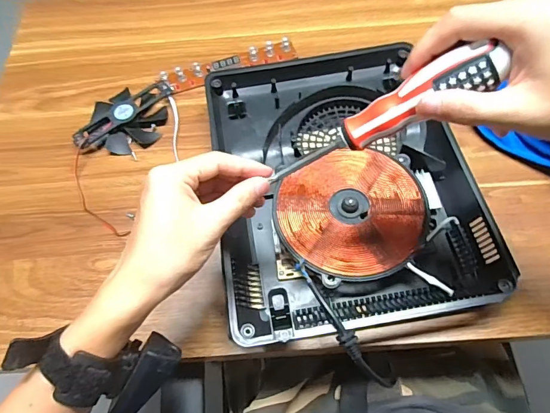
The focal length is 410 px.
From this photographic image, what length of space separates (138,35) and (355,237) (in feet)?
1.586

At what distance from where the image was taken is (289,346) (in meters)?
0.423

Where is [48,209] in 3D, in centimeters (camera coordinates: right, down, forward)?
(-27.8, 0.4, 50.8)

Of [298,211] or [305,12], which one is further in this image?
[305,12]

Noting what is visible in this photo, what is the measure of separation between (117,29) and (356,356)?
606mm

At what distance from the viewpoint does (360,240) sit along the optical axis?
16.43 inches

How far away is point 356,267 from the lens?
0.403 m

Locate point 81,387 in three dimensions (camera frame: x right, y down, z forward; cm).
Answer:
(-13.0, 12.2, 27.9)

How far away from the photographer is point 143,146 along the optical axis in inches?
21.55

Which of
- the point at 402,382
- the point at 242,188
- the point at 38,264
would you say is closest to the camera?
the point at 242,188

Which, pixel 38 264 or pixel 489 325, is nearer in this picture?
pixel 489 325

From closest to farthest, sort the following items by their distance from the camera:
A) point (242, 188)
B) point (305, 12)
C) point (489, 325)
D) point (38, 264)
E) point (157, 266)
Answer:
point (157, 266) < point (242, 188) < point (489, 325) < point (38, 264) < point (305, 12)

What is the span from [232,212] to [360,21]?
47.3cm

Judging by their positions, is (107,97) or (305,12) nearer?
(107,97)

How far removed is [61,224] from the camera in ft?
1.649

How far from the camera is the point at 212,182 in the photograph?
1.146 ft

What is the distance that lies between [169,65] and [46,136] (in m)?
0.198

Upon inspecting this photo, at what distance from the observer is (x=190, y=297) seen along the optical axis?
449 millimetres

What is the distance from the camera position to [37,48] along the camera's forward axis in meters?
0.626

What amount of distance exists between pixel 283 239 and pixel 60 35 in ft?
1.679

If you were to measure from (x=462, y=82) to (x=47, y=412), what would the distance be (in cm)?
34.5

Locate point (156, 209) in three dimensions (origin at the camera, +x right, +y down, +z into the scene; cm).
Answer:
(-8.4, 0.2, 29.4)

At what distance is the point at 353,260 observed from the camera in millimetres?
407
